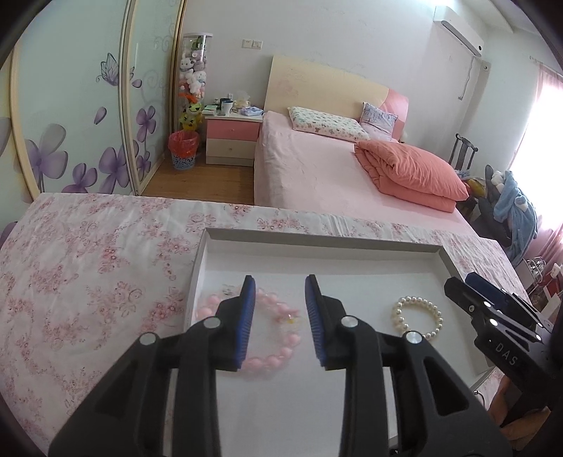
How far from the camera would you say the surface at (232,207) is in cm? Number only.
27.9
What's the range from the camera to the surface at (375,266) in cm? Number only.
24.4
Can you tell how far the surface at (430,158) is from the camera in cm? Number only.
106.2
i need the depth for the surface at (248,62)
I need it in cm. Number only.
146.7
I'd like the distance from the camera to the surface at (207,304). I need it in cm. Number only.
16.5
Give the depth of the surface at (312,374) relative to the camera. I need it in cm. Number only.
14.5
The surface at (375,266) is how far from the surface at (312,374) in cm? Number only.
15.2
